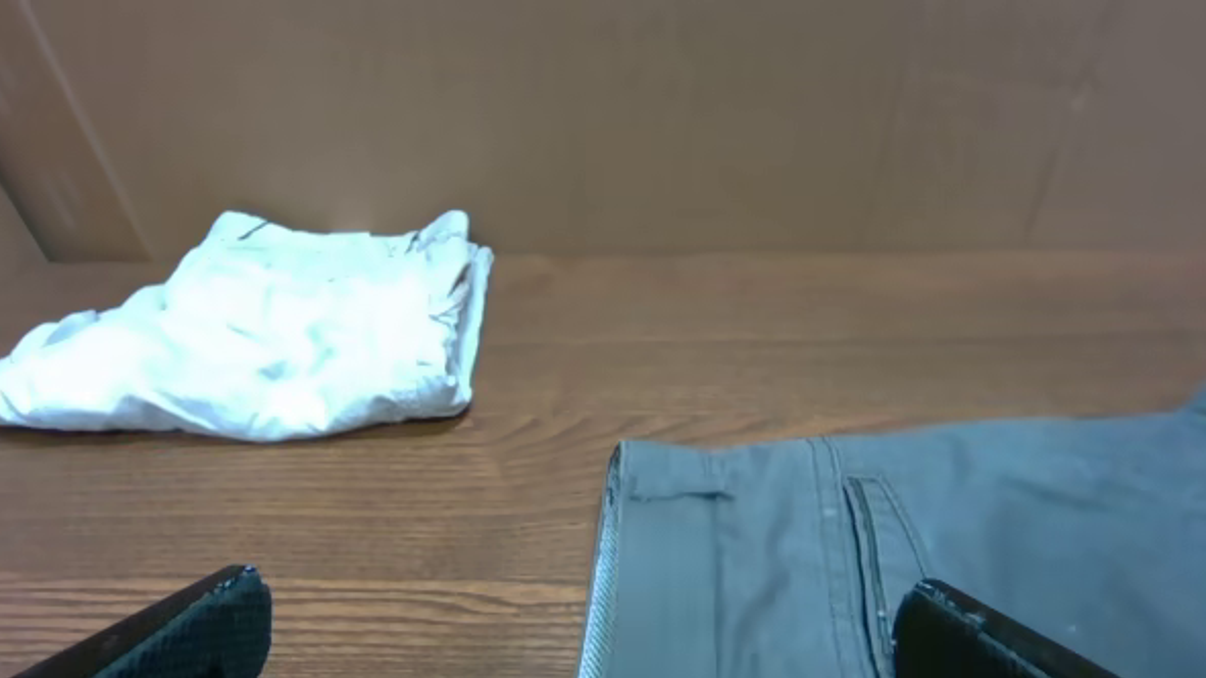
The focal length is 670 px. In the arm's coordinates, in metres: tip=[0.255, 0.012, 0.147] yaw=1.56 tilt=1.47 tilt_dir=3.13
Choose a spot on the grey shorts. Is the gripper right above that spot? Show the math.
Grey shorts: at (913, 552)
Where the gripper would land: below the image
Error right in the image ~ 0.141 m
Error up in the image ~ 0.142 m
Image right, in the arm's axes = (cos(yaw), sin(yaw)) = (cos(1.56), sin(1.56)) = (0.011, 1.000)
Image up, in the arm's axes = (-sin(yaw), cos(yaw)) = (-1.000, 0.011)
Move = error right * image right + error up * image up = 0.141 * (0.011, 1.000) + 0.142 * (-1.000, 0.011) = (-0.140, 0.143) m
Target = tip + move = (0.255, 0.012) + (-0.140, 0.143) = (0.115, 0.155) m
Distance to move = sqrt((-0.140)**2 + 0.143**2) = 0.200 m
Lined up (within 0.02 m)? 0.200 >= 0.02, so no
